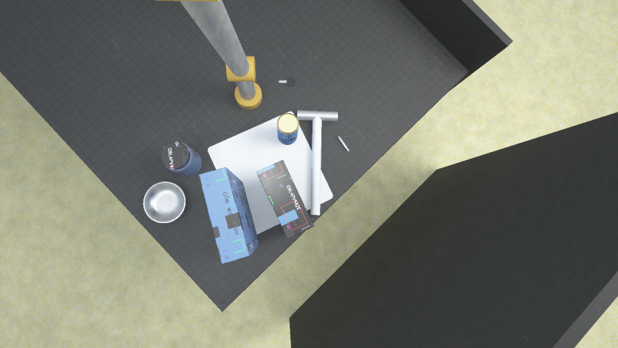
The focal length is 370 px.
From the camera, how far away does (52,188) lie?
166.7 cm

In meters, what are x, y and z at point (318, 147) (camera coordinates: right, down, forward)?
(0.025, -0.071, 0.990)

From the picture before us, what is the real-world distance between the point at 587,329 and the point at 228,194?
0.568 meters

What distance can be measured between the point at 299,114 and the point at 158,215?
0.452 meters

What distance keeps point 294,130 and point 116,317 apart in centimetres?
131.5

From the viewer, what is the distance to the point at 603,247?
0.524m

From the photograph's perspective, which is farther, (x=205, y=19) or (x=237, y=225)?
(x=237, y=225)

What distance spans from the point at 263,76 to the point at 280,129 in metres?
0.229

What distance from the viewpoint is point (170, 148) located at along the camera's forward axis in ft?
2.815

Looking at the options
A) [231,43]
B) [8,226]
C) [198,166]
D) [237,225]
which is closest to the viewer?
[231,43]

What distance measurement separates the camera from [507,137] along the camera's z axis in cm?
184.5

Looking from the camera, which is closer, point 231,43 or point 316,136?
point 231,43

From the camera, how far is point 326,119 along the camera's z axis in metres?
1.004

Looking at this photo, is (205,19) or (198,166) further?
(198,166)

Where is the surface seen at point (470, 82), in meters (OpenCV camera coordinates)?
(0.811, -0.458, 1.865)

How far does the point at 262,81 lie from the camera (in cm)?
102.7

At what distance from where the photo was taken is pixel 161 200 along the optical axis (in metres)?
0.967

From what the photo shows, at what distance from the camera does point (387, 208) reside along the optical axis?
1762 millimetres

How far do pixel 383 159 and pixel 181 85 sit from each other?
41.79 inches

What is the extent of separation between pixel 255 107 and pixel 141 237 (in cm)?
101.1

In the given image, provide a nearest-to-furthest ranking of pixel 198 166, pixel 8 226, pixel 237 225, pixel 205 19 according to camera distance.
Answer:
pixel 205 19 < pixel 237 225 < pixel 198 166 < pixel 8 226

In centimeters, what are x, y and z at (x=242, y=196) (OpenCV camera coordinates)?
(-15.5, 5.2, 86.6)

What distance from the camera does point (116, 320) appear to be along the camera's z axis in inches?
63.84
